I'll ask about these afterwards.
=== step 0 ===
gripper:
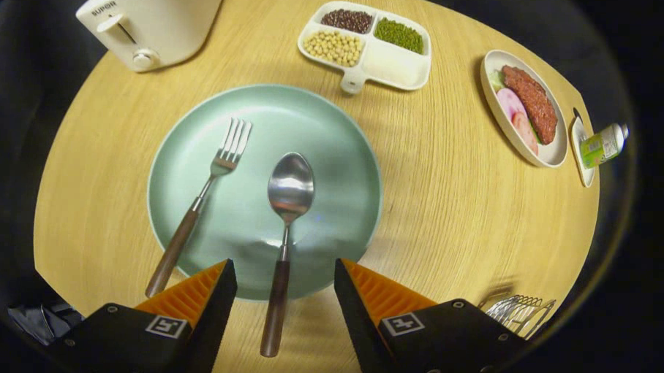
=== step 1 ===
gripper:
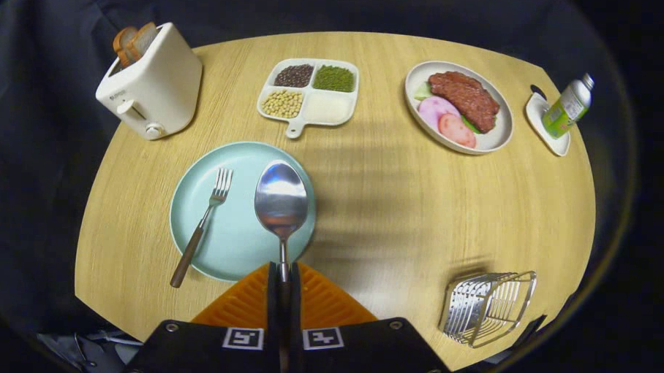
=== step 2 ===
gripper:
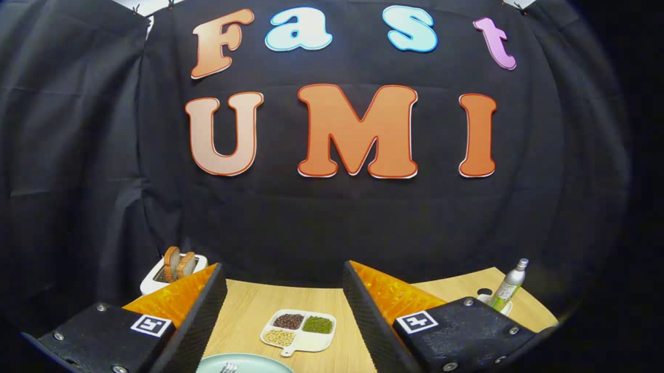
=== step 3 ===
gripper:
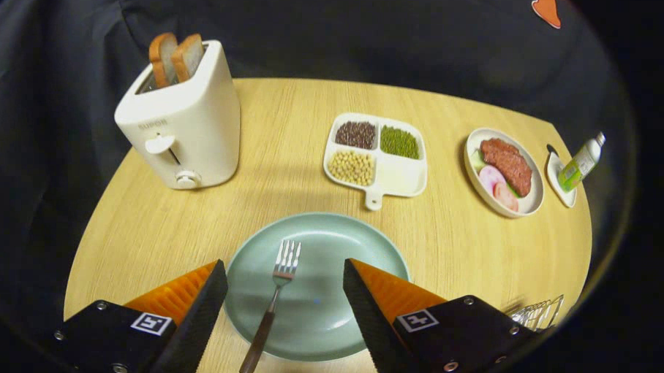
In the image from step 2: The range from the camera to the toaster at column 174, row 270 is 399mm.
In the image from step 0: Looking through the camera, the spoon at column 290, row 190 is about 209mm away.
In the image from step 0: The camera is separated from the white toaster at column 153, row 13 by 124mm.
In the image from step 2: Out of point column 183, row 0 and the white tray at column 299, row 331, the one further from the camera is point column 183, row 0.
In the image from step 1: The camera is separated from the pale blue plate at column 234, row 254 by 283mm.
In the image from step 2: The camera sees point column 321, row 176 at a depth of 727mm.
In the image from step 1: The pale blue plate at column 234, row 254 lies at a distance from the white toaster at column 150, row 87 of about 303mm.
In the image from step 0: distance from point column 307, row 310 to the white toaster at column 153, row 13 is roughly 376mm
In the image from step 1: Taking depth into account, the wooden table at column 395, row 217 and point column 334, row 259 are 98mm apart.
